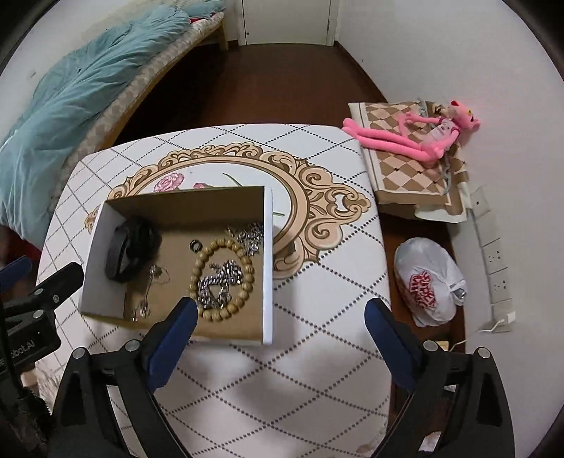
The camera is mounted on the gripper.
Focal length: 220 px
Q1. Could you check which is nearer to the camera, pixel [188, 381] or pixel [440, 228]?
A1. pixel [188, 381]

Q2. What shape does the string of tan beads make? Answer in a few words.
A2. A rough ring

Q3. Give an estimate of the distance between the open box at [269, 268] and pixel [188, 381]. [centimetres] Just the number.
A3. 15.4

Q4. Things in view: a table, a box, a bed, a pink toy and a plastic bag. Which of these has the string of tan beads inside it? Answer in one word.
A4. Box

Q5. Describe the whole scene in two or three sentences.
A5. An open box holding beads, silvery chains and a round black item sits on a table with a white patterned cover. Behind the table are a brown floor, a bed with a teal cover and a pale door, with a pink toy and a plastic bag off to the right. Black gripper parts show along the bottom and left edges.

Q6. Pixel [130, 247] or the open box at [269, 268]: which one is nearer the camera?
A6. open box at [269, 268]

